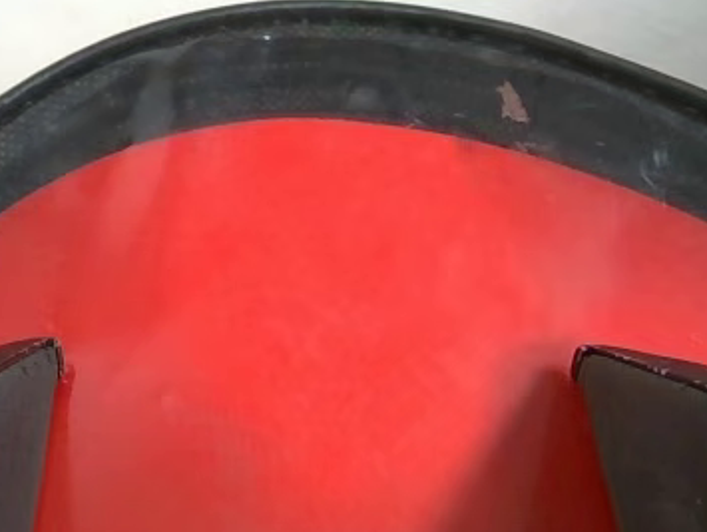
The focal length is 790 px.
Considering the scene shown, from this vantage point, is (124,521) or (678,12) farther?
(678,12)

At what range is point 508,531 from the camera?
98 mm

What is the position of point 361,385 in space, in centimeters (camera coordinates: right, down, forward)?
(0.1, 1.6, 10.6)

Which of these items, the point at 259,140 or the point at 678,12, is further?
the point at 678,12

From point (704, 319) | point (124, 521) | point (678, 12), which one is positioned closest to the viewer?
point (124, 521)

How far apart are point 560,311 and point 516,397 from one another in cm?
1.6

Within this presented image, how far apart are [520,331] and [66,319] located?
63mm

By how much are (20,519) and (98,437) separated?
0.051 ft

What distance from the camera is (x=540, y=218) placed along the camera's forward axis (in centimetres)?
12.4

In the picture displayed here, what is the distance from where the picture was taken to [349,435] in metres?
0.10

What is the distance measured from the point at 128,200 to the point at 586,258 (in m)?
0.07

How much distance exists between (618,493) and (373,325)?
3.7 cm

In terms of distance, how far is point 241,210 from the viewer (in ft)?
0.38

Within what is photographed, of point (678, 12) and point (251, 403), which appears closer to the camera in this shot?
point (251, 403)

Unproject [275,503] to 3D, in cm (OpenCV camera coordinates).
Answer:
(-1.0, 3.0, 9.7)

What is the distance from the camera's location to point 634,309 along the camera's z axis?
0.386 ft

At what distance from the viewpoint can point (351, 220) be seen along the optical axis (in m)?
0.12

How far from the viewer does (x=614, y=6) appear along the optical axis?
0.16m

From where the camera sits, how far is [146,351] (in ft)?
0.34

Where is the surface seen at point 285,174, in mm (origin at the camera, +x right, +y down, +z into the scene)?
(-11, -14, 121)

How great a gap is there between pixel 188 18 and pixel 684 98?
0.08 meters

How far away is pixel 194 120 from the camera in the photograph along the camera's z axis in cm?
12.2

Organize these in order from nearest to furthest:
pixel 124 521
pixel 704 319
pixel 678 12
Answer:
1. pixel 124 521
2. pixel 704 319
3. pixel 678 12
